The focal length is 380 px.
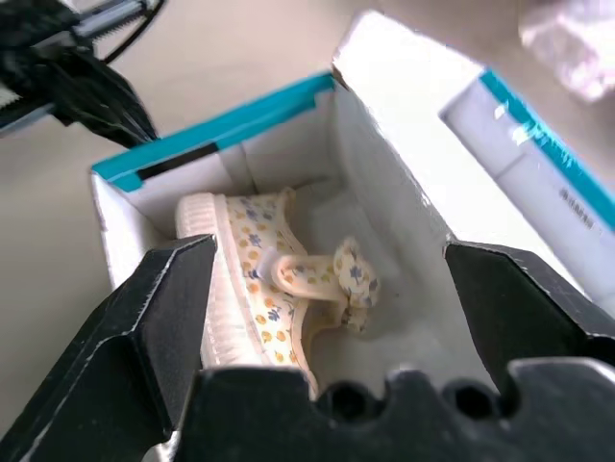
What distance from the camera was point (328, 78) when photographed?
19.8 centimetres

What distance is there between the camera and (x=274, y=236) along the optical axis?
0.216m

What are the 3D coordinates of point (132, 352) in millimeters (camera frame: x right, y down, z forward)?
(-27, 19, 59)

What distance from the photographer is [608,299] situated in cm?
20.8

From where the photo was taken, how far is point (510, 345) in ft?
0.237

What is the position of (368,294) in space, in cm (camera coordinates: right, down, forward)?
(3.4, 3.3, 19.7)

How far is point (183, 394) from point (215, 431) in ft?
0.095

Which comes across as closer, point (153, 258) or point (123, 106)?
point (153, 258)

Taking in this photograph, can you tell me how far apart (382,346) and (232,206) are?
11.9 centimetres

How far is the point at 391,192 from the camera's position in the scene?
20.2 cm

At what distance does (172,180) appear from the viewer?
0.202 metres

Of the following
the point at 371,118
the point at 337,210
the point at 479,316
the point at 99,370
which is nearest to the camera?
the point at 99,370

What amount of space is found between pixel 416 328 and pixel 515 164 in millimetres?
114

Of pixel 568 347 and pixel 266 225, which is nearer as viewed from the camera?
pixel 568 347

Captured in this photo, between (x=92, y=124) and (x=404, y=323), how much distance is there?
20.1cm

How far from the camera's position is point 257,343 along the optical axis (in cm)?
17.1

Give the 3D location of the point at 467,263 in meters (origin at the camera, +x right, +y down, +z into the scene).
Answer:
(0.040, 0.008, 0.091)

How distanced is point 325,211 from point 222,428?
21.9 cm

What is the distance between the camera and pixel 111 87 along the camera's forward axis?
0.635 feet

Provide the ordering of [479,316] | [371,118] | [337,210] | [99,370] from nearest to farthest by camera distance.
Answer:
1. [99,370]
2. [479,316]
3. [371,118]
4. [337,210]

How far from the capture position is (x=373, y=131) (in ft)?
0.629

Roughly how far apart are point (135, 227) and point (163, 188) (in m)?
0.026

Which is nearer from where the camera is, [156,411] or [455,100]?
[156,411]
